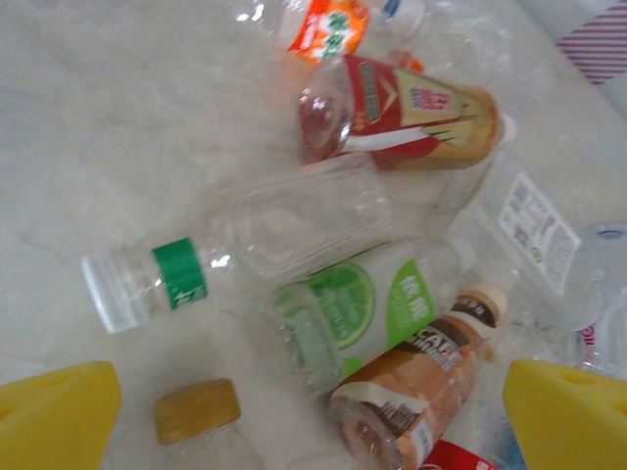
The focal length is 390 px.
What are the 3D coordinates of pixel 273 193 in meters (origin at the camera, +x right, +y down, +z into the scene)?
(-0.017, -0.022, 0.197)

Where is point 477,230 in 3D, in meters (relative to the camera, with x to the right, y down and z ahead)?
(0.123, -0.004, 0.278)

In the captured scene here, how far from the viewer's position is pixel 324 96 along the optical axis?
241 mm

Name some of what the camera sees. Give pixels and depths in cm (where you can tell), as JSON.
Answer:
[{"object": "green label", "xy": [343, 313], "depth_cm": 20.1}, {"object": "green band", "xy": [180, 273]}, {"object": "brown coffee bottle", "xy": [421, 383], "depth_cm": 21.4}, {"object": "yellow-brown cap", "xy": [197, 412], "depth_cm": 17.5}]

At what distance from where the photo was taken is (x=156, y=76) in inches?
9.41

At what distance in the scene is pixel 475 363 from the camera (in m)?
0.241

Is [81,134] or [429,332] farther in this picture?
[429,332]

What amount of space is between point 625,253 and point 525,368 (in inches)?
14.54

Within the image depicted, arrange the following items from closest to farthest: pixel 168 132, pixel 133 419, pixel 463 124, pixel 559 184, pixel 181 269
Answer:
pixel 181 269 → pixel 133 419 → pixel 168 132 → pixel 463 124 → pixel 559 184

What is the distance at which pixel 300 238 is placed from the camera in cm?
20.1

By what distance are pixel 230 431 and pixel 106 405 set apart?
0.148m

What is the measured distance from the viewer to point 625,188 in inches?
18.75

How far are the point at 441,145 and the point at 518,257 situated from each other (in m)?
0.103

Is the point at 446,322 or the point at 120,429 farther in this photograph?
the point at 446,322

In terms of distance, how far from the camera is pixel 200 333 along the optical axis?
0.725 ft

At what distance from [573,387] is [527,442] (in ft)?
0.067

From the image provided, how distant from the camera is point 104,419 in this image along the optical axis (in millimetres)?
87

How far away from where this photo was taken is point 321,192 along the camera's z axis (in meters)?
0.210
